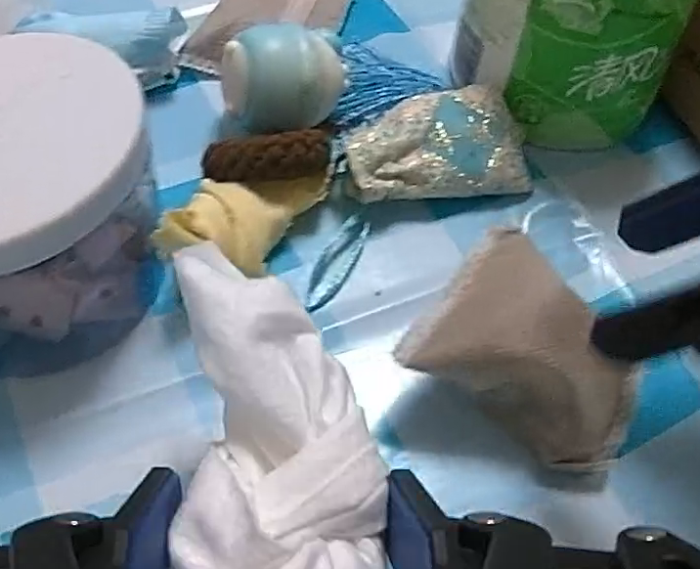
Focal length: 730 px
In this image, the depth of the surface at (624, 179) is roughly 30.6 cm.
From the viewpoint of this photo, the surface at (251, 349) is 14.4 cm away.
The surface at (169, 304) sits 24.9 cm from the camera.
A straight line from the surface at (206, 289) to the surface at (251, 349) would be 1.6 cm long.
